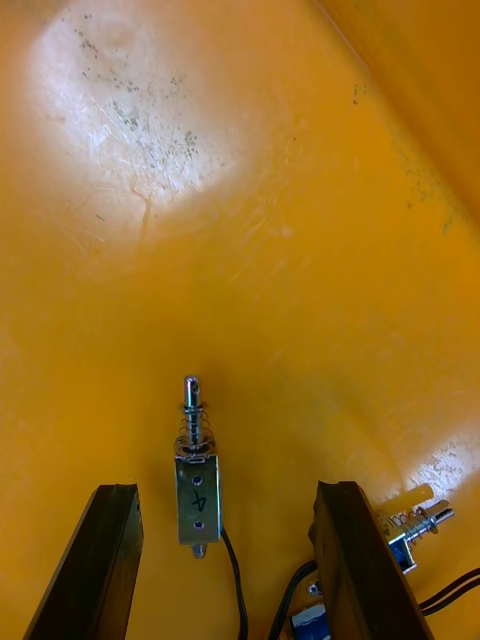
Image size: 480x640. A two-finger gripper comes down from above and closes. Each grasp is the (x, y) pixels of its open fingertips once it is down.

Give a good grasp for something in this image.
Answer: [[142, 467], [251, 461]]

